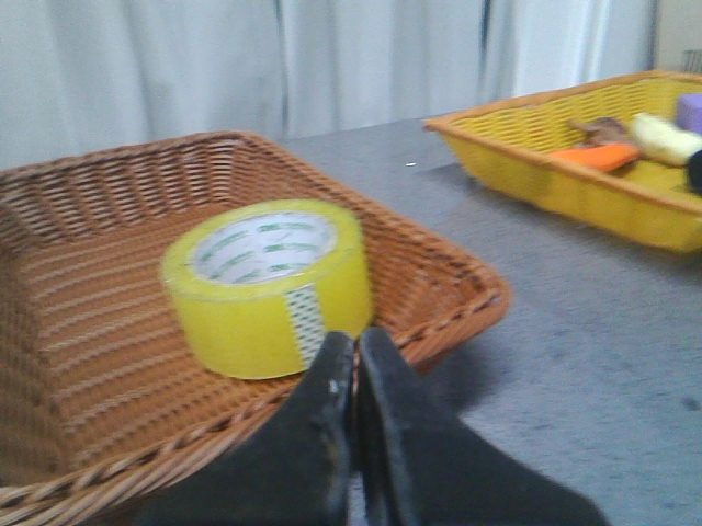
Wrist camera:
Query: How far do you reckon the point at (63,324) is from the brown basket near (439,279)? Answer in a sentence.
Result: The estimated distance from the brown basket near (439,279) to the point at (63,324) is 23.2 centimeters.
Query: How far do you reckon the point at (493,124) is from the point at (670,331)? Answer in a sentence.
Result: The estimated distance from the point at (670,331) to the point at (493,124) is 29.2 centimeters.
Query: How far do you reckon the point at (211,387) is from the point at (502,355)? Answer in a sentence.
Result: The estimated distance from the point at (502,355) to the point at (211,387) is 16.5 centimeters.
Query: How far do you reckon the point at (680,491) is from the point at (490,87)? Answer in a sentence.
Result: The estimated distance from the point at (490,87) to the point at (680,491) is 70.6 centimeters.
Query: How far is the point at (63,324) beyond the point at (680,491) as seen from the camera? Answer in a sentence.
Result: The additional distance from the camera to the point at (63,324), beyond the point at (680,491), is 10.2 centimeters.
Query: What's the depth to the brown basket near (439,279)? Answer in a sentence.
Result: From the viewpoint of this photo, the brown basket near (439,279) is 29.6 centimeters away.
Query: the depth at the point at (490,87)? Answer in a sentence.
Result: Looking through the camera, the point at (490,87) is about 84.5 centimeters away.
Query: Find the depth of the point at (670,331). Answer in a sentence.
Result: The z-distance from the camera to the point at (670,331) is 33.1 centimeters.
